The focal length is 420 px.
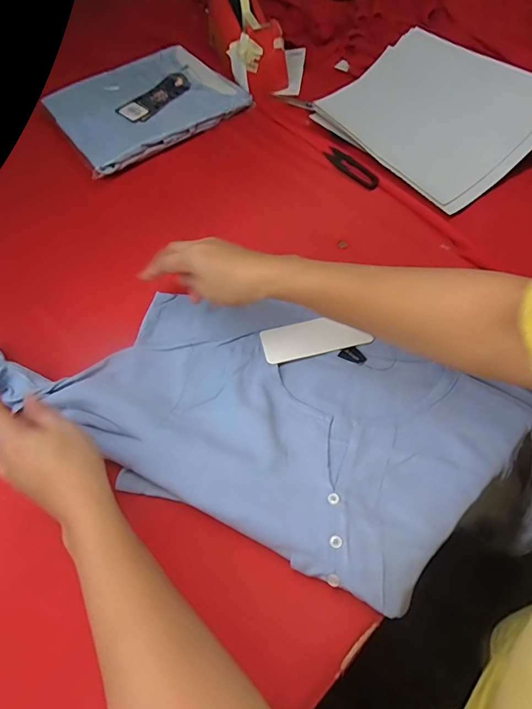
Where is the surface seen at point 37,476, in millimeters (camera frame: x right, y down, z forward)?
(-177, 94, 326)

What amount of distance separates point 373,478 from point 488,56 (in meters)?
0.612

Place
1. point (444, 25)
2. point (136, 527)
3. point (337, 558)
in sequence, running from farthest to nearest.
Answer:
1. point (444, 25)
2. point (136, 527)
3. point (337, 558)

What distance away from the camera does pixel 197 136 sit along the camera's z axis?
64.2cm

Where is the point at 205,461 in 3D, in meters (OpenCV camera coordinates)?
(-0.057, 0.101, 0.395)

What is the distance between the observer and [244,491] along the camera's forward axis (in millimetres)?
380

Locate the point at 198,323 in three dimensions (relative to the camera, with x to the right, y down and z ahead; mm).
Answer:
(-78, -35, 487)

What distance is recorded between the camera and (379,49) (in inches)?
27.17

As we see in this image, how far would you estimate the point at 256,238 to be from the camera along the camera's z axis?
0.564m

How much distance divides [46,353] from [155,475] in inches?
8.36

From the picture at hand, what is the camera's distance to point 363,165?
58.5 centimetres

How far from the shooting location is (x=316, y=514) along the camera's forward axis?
1.218ft

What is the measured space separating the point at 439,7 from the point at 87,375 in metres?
0.786

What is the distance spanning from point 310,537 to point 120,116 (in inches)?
25.01

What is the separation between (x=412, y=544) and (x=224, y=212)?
18.08 inches

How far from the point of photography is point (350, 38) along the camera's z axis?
0.722 meters

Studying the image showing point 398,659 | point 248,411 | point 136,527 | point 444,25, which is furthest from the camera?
point 398,659

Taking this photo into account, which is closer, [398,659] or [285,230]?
[285,230]

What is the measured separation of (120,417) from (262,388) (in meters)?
0.146

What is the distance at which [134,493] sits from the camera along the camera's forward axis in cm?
41.0

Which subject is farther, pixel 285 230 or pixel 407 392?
pixel 285 230

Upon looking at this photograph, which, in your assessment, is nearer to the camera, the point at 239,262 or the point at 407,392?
the point at 239,262

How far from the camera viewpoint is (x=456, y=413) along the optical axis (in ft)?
1.407
